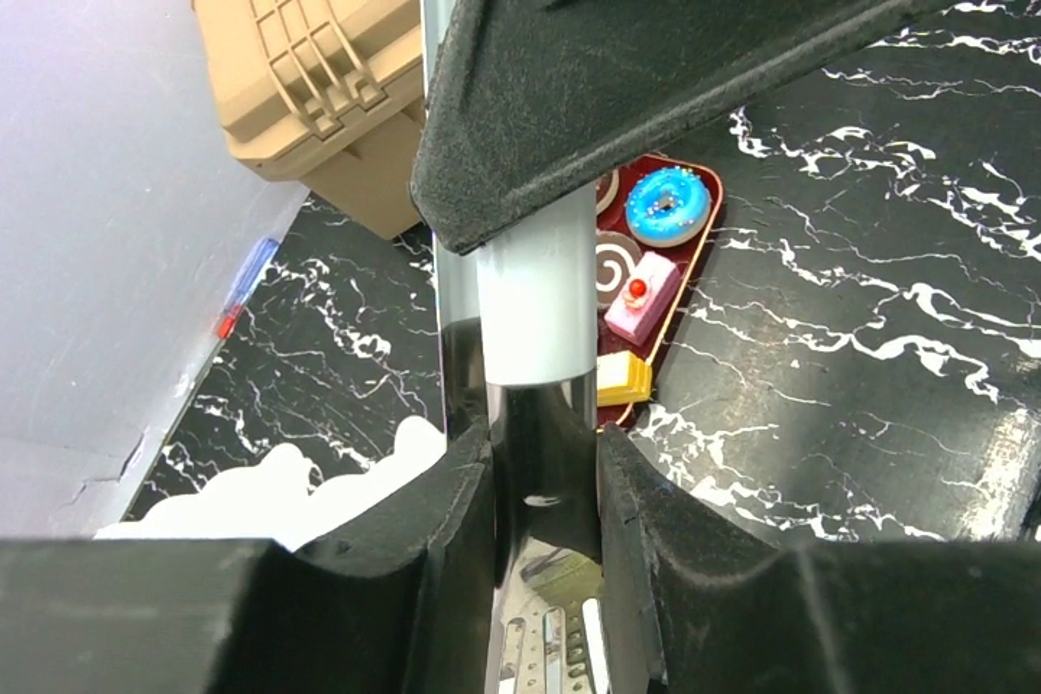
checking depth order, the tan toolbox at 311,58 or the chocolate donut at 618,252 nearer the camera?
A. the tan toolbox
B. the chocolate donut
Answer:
A
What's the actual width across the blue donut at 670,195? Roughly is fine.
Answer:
3 in
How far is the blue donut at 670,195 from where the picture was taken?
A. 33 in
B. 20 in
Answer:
B
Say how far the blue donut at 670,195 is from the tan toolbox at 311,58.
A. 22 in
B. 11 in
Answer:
B
